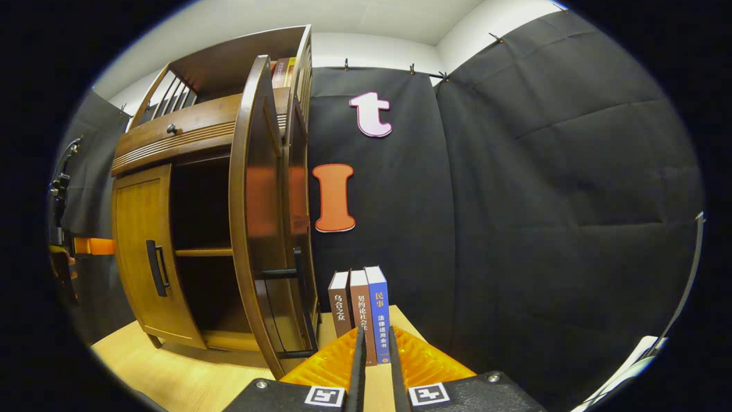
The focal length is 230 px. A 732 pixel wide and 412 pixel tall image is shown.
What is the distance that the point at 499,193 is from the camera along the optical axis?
74.1cm

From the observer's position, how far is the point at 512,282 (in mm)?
626

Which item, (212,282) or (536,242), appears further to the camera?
(212,282)

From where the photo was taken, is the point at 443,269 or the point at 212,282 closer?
the point at 212,282

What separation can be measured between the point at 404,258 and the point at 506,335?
586 mm

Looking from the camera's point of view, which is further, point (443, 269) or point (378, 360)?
point (443, 269)

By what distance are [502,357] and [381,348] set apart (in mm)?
571

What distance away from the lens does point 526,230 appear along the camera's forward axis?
606 mm

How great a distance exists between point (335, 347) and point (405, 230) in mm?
868

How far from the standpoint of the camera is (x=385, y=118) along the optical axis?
100.5cm

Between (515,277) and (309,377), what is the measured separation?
80.1cm

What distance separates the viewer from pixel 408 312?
917mm

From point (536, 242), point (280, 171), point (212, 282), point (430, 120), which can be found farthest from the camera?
point (430, 120)

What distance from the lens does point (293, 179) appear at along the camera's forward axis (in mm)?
475

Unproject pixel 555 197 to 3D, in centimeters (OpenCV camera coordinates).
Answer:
(57.9, -4.5, 49.8)

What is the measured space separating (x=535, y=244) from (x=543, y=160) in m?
0.314

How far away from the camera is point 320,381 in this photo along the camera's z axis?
0.068 metres

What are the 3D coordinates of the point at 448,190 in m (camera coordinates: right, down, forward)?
(0.383, -0.085, 0.984)

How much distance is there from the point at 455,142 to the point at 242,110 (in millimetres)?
1065

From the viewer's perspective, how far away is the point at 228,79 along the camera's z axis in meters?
0.717

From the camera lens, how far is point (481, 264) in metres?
0.802

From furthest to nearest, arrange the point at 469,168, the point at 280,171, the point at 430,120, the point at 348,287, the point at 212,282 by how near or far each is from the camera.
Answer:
the point at 430,120 > the point at 469,168 > the point at 212,282 > the point at 348,287 > the point at 280,171

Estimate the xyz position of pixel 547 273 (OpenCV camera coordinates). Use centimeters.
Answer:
(56.9, 22.3, 48.9)
